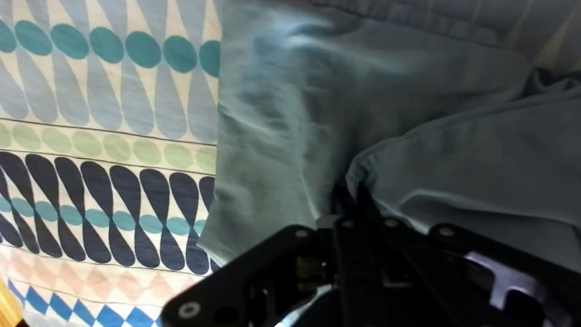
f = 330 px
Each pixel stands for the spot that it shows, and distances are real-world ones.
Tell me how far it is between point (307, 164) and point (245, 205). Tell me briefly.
Just about 5.0 cm.
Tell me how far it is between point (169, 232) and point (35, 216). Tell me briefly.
Just about 10.6 cm.
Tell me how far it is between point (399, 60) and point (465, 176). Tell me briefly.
Just about 6.4 cm.
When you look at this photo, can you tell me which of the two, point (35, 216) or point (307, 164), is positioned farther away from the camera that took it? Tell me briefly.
Point (35, 216) is further.
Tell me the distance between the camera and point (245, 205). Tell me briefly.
Somewhere near 19.9 cm.
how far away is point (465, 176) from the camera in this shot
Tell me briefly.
Point (465, 176) sits about 16.0 cm away.
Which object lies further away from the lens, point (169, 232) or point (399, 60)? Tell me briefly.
Point (169, 232) lies farther out.
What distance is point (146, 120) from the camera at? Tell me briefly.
19.5 cm, roughly.
